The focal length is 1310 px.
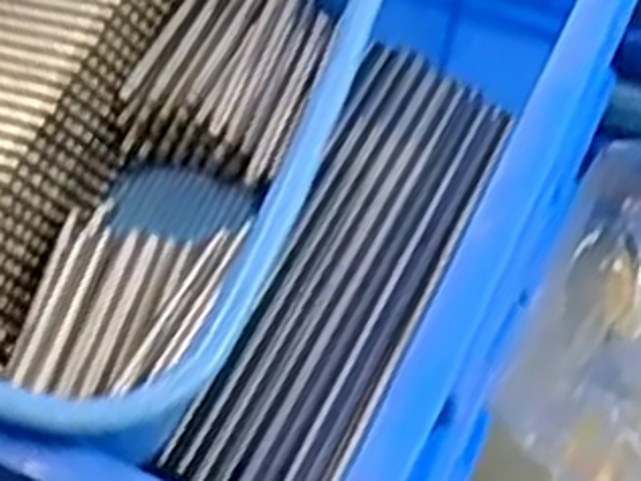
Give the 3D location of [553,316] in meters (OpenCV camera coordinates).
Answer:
(0.167, 0.055, 0.971)

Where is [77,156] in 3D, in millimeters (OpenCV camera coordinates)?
(-94, -33, 506)

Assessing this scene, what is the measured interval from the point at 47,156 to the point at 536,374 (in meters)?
0.539

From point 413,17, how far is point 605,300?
0.474 meters

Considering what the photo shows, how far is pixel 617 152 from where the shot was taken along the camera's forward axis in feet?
3.313

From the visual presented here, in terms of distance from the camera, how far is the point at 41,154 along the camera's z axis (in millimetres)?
480

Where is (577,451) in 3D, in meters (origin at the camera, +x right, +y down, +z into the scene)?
(0.172, 0.143, 0.906)

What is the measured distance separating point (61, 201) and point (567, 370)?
1.768 ft

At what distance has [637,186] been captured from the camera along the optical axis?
111.2 centimetres

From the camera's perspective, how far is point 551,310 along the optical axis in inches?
38.33

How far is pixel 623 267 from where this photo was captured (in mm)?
1023

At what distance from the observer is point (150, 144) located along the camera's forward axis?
53.9cm

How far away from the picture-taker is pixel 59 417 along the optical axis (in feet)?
1.248

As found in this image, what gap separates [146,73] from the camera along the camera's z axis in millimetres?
539

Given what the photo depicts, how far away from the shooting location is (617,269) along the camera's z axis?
1021 millimetres
